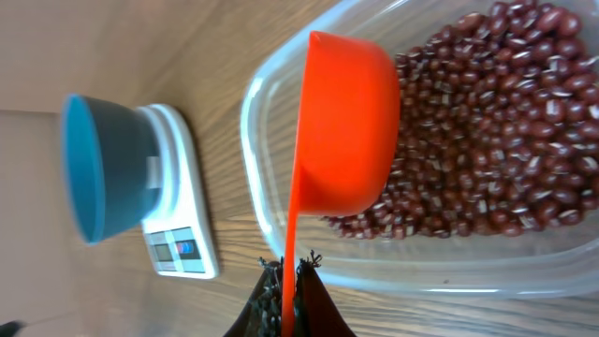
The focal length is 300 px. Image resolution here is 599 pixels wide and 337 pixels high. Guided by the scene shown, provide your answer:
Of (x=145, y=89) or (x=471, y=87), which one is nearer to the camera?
(x=471, y=87)

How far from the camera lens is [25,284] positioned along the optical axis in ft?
2.820

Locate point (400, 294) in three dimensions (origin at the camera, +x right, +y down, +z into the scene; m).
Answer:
(0.066, 0.082, 0.195)

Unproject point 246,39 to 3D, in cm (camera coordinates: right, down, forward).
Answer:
(-4.7, -11.8, 28.1)

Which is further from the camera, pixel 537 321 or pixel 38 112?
pixel 38 112

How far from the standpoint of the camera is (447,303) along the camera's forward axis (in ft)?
0.573

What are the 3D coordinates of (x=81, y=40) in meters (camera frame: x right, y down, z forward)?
(-0.420, -0.247, 0.587)

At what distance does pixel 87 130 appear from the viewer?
0.386 m

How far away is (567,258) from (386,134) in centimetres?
11.2

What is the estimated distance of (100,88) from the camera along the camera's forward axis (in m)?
0.616

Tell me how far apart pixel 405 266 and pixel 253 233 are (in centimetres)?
15.4

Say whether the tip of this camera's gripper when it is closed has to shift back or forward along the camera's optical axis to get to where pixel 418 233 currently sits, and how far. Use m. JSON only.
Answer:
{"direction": "forward", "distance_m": 0.050}

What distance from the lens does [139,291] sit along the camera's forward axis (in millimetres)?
539

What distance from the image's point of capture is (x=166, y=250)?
39.8 cm

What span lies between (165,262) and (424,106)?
0.384m

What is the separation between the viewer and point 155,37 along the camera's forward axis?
41.5cm

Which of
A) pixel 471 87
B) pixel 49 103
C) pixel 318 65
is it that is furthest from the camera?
pixel 49 103

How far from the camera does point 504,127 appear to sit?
0.124 meters

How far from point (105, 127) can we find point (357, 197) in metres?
0.281

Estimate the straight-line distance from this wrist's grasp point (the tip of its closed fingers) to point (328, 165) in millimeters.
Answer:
37

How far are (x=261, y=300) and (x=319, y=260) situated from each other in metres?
0.179

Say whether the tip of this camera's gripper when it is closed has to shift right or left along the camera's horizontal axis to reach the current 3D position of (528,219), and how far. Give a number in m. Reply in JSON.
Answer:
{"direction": "right", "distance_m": 0.084}

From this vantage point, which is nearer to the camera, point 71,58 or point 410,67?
point 410,67

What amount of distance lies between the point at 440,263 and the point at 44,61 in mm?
817

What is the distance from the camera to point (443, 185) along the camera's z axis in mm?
140

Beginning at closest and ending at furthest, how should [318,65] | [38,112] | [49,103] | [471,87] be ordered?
[318,65] < [471,87] < [49,103] < [38,112]

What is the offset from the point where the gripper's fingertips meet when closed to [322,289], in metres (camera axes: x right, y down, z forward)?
(0.006, -0.005, -0.022)
